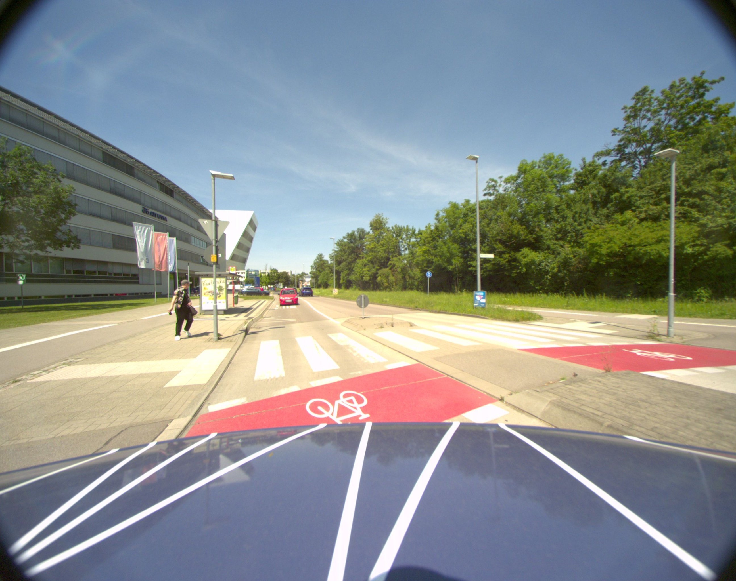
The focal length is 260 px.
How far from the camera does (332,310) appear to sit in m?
18.2

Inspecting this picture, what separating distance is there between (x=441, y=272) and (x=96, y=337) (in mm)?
28047

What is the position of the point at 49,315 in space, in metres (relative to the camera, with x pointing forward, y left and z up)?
(14.50, 17.93, -1.23)

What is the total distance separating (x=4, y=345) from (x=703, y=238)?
28.7 metres

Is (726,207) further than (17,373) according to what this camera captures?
Yes

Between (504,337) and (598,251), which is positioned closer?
(504,337)

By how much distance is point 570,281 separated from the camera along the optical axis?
1879 cm

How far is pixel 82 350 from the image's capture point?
6.94 m

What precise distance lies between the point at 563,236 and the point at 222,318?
80.7 ft

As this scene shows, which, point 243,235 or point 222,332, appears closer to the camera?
point 222,332

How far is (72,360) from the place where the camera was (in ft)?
19.7

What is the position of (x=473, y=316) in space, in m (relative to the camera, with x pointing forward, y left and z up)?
(13.53, -5.44, -1.23)

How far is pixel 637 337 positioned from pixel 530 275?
14.5m

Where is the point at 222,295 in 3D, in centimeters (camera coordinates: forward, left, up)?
(1419, 808, -11)

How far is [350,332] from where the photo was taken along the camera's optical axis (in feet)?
30.4

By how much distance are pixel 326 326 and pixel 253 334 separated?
9.38ft

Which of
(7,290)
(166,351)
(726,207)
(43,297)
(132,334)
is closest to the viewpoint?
(166,351)

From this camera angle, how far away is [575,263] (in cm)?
1739

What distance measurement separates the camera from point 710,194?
47.3 feet

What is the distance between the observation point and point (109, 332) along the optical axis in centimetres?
933

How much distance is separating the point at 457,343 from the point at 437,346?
90 centimetres

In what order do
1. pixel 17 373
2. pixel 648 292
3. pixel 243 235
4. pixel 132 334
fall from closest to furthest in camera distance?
pixel 17 373, pixel 132 334, pixel 648 292, pixel 243 235

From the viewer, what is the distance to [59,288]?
26.0 meters
